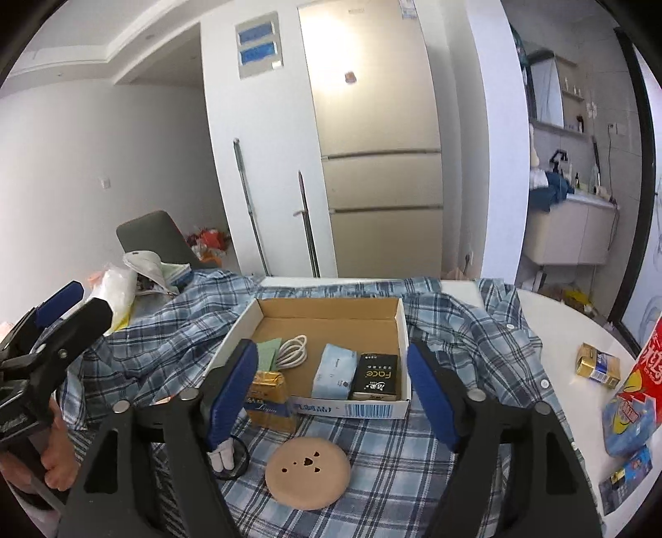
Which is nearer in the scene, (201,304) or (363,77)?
(201,304)

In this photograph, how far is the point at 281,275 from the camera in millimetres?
1983

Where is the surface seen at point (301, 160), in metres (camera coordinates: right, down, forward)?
(-0.183, -0.747, 1.522)

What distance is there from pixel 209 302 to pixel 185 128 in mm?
3293

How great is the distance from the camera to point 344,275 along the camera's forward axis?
4.231ft

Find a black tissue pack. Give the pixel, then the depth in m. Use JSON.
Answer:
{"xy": [375, 375], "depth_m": 0.272}

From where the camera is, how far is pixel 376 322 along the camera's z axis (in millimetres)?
390

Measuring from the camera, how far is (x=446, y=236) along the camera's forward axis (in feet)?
5.223

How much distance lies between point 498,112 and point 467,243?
2.732 feet

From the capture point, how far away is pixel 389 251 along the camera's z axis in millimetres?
1165

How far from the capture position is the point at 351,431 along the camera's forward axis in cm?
23.5

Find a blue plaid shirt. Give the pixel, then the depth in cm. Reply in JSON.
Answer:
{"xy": [468, 327], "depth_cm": 31.0}

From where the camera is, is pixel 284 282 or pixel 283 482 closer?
pixel 283 482

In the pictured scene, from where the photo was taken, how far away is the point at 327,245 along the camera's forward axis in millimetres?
1774

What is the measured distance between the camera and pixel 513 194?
0.954 metres

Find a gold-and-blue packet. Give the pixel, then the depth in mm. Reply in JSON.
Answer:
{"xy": [271, 397], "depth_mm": 213}

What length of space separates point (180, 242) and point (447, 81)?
1763 mm

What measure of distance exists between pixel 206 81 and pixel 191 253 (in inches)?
53.83

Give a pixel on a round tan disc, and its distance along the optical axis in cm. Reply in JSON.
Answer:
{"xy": [307, 472], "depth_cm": 18.0}

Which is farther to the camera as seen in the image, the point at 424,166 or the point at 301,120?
the point at 301,120

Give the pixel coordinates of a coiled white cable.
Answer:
(293, 350)

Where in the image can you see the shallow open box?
[395, 327]

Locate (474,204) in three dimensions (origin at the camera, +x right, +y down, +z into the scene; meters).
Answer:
(0.808, -0.402, 1.215)
